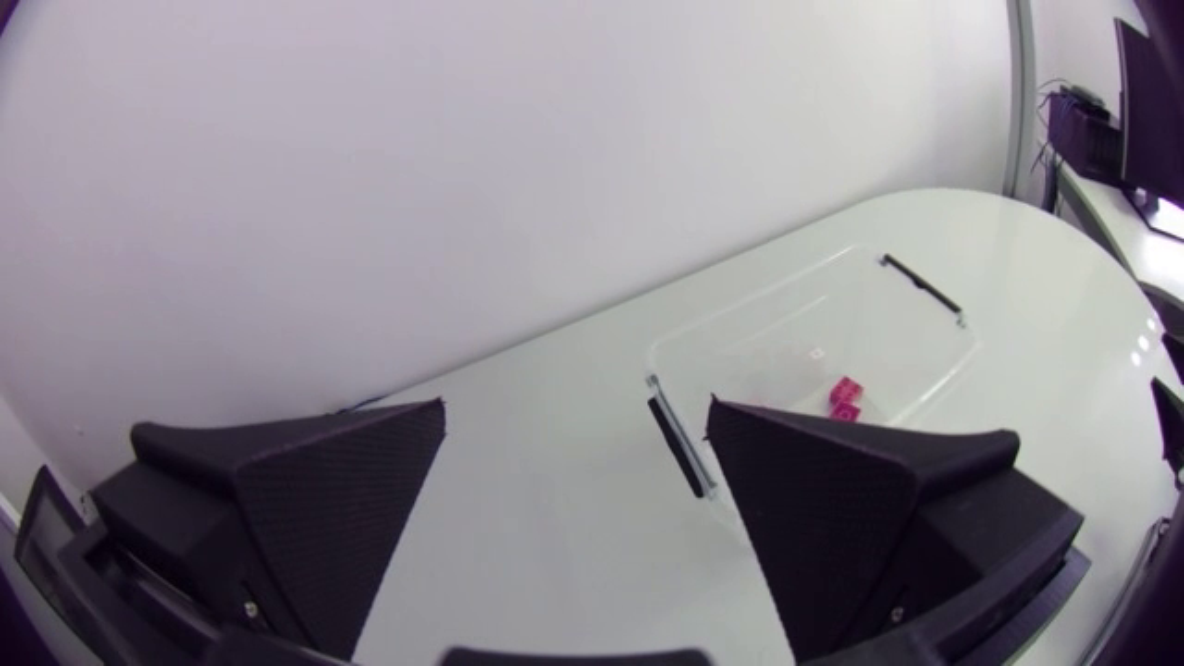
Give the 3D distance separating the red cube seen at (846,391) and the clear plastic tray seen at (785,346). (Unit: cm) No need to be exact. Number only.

12

